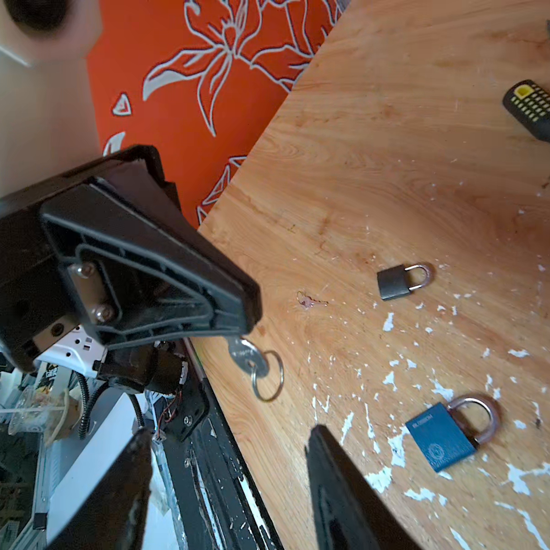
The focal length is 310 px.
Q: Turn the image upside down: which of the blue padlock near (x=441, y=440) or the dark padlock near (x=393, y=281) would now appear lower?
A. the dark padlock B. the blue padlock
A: A
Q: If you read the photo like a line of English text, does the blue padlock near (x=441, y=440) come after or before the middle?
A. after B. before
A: A
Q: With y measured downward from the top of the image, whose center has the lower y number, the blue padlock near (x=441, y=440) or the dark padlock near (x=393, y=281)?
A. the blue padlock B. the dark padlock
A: B
